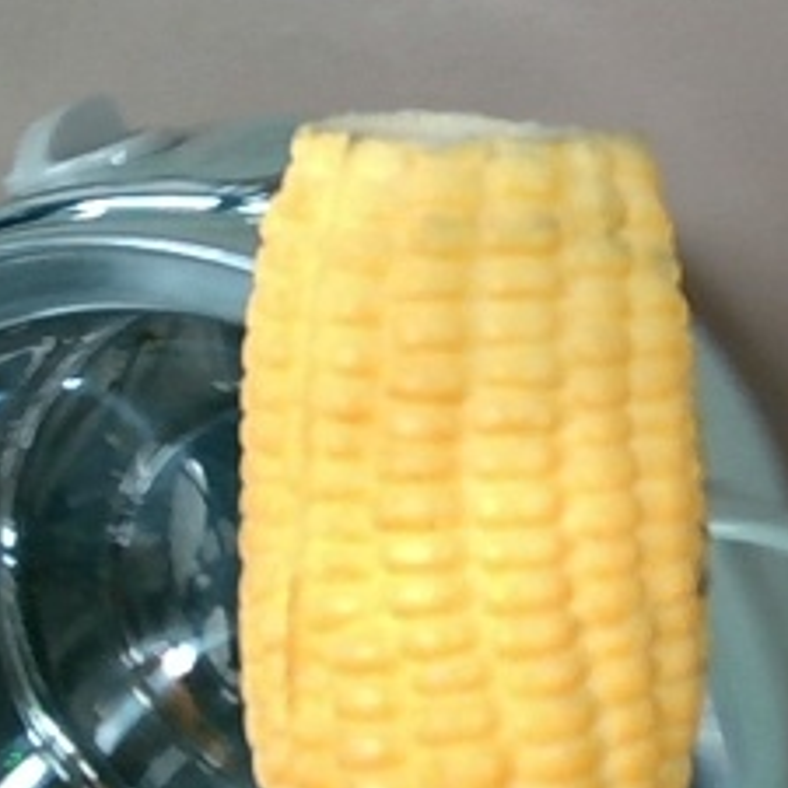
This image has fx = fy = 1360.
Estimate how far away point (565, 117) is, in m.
0.365
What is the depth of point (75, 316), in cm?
27.4
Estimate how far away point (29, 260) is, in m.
0.268
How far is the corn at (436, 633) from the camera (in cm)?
12.3
